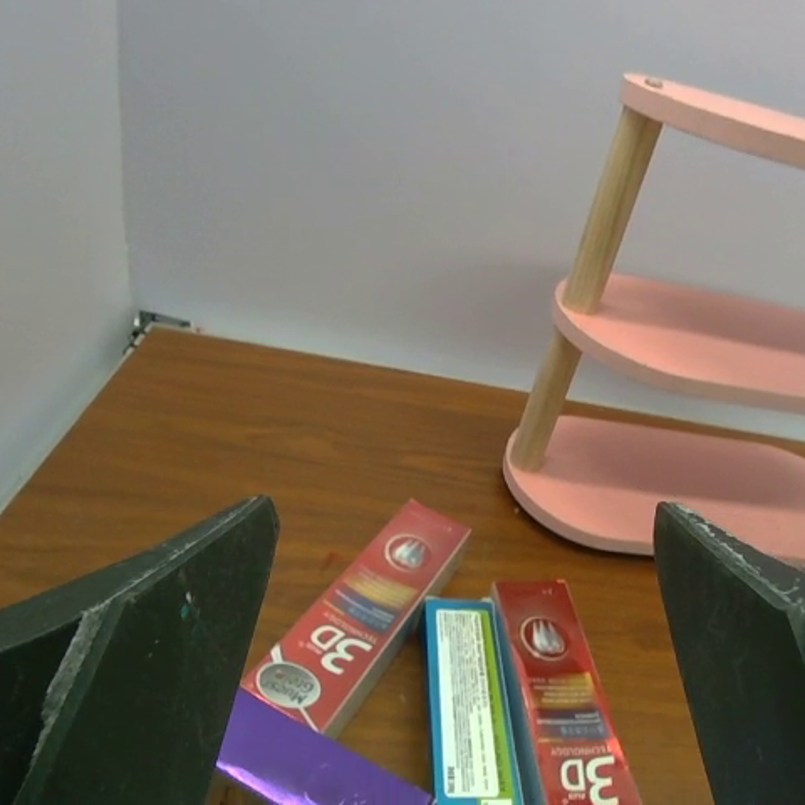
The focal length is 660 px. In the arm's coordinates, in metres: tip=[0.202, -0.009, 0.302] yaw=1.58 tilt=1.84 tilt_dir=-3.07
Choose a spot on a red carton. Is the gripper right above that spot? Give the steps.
Red carton: at (572, 758)
Spot straight below the gripper: below the image
Offset right in the image ≈ 0.113 m
Offset up in the image ≈ 0.096 m
Image right, in the arm's axes = (cos(yaw), sin(yaw)) = (cos(1.58), sin(1.58)) = (-0.009, 1.000)
Image up, in the arm's axes = (-sin(yaw), cos(yaw)) = (-1.000, -0.009)
Move = offset right × image right + offset up × image up = 0.113 × (-0.009, 1.000) + 0.096 × (-1.000, -0.009) = (-0.097, 0.112) m
New position = tip + move = (0.202, -0.009) + (-0.097, 0.112) = (0.105, 0.103) m
Length of the move = √((-0.097)² + 0.112²) = 0.148 m
Lined up (within 0.02 m)? 0.148 ≥ 0.02, so no
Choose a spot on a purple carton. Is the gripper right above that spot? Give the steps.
Purple carton: at (274, 755)
Spot straight below the gripper: below the image
Offset right in the image ≈ -0.050 m
Offset up in the image ≈ 0.072 m
Image right, in the arm's axes = (cos(yaw), sin(yaw)) = (cos(1.58), sin(1.58)) = (-0.009, 1.000)
Image up, in the arm's axes = (-sin(yaw), cos(yaw)) = (-1.000, -0.009)
Move = offset right × image right + offset up × image up = -0.050 × (-0.009, 1.000) + 0.072 × (-1.000, -0.009) = (-0.072, -0.051) m
New position = tip + move = (0.202, -0.009) + (-0.072, -0.051) = (0.130, -0.060) m
Length of the move = √((-0.072)² + (-0.051)²) = 0.088 m
Lined up (within 0.02 m)? 0.088 ≥ 0.02, so no
